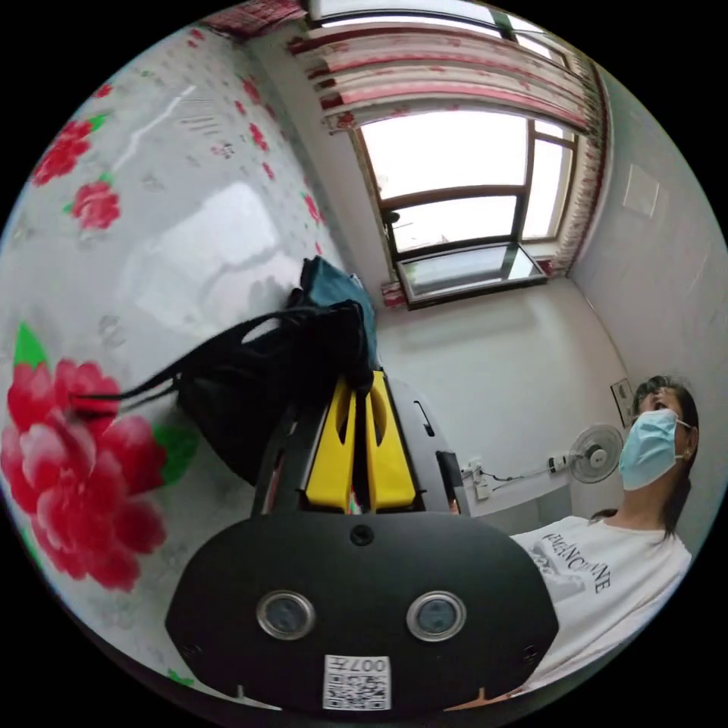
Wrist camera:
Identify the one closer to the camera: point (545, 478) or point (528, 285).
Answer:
Pretty sure it's point (545, 478).
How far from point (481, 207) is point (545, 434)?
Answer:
About 2.09 m apart.
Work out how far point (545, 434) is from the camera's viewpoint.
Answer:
Its depth is about 1.32 m.
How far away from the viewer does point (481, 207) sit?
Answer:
1.49 m, roughly.
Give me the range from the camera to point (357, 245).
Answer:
About 1.49 m.
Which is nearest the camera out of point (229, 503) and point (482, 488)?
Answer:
I'd say point (229, 503).
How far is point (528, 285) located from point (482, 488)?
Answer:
Looks like 1.82 m.
